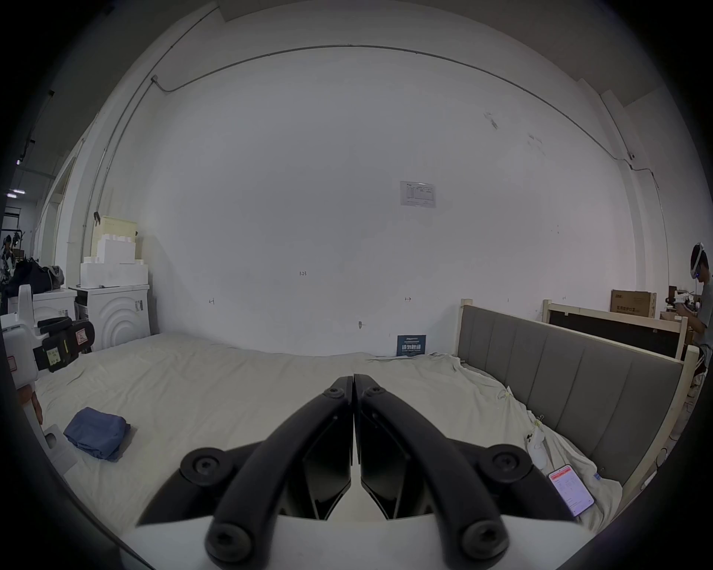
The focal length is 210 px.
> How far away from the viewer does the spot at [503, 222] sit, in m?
Somewhere near 1.196 meters.
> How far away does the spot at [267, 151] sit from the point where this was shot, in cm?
The depth is 114.0 centimeters.
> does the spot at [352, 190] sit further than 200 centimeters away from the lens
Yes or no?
no
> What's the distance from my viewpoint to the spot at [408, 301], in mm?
Around 1201 millimeters.
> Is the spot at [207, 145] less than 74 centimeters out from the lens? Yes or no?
no
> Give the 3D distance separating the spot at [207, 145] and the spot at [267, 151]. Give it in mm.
Best guess: 588 millimeters.
